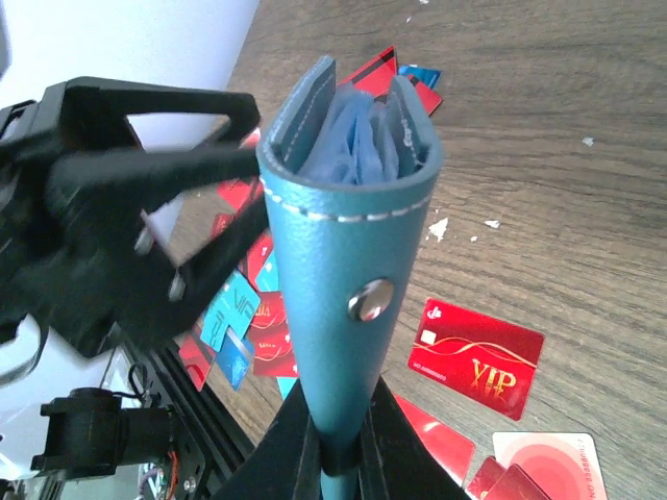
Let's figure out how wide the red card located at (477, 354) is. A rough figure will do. Something like 5 cm.
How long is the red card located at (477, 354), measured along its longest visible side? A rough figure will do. About 8 cm.
